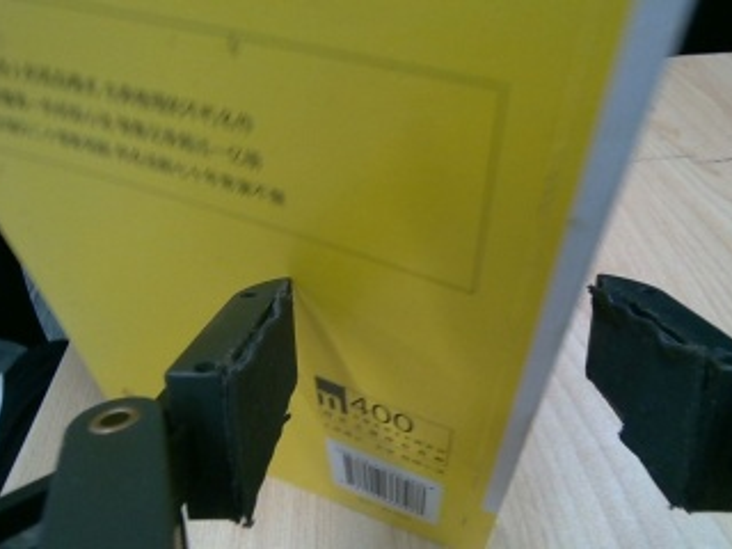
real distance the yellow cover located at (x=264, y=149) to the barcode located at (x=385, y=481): 4 inches.
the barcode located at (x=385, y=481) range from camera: 6 inches.
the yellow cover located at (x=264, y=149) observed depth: 4 inches.
